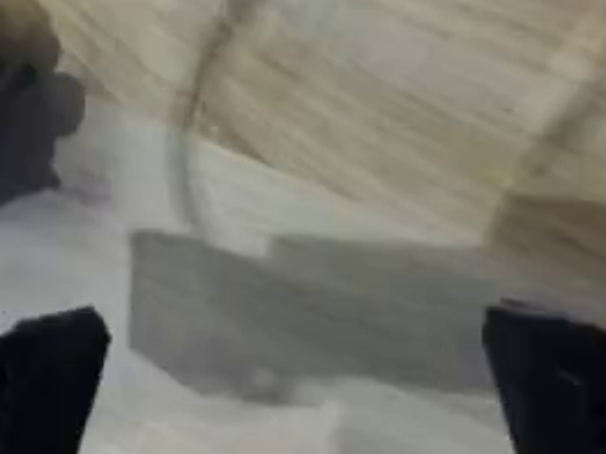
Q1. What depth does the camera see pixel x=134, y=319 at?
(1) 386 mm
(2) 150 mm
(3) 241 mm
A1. 3

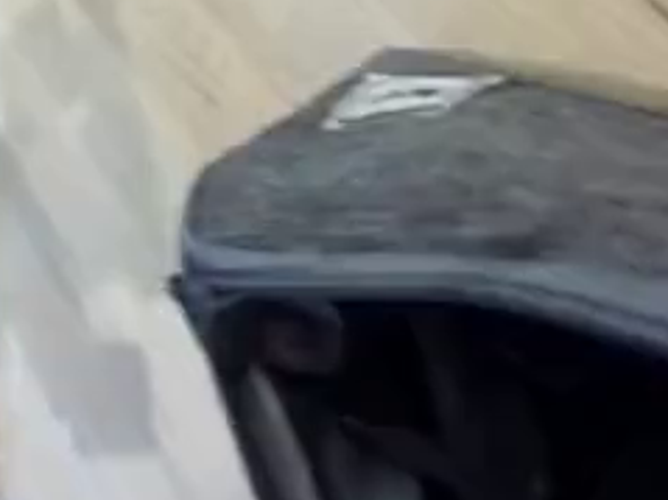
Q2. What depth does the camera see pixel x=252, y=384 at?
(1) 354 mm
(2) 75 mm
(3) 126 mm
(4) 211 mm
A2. 4

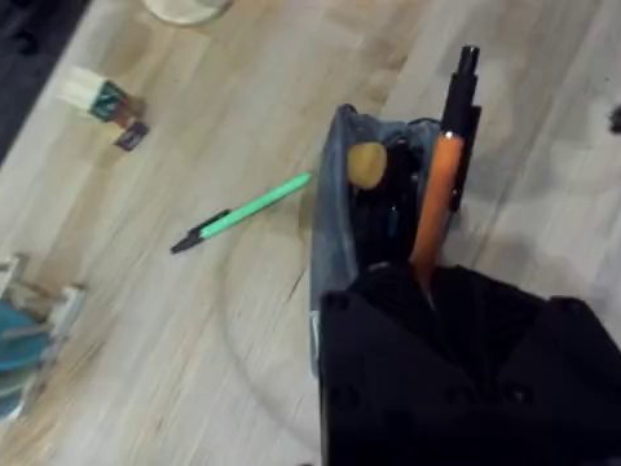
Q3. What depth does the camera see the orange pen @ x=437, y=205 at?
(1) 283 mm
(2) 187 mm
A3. 2

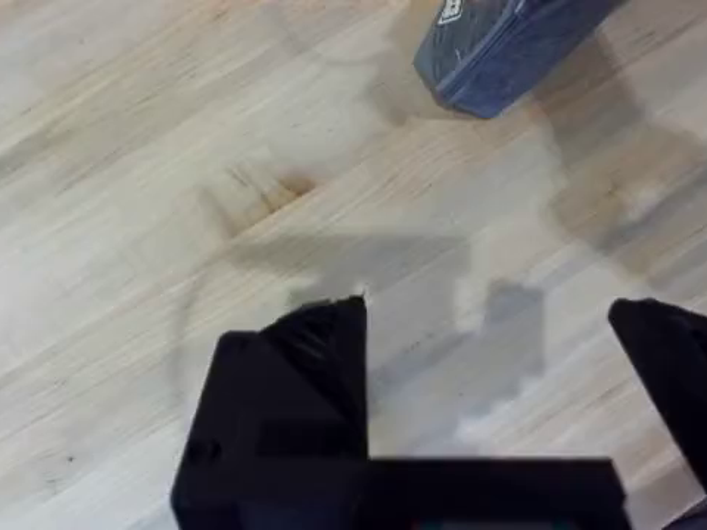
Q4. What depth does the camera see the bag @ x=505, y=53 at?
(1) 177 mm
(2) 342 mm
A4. 2

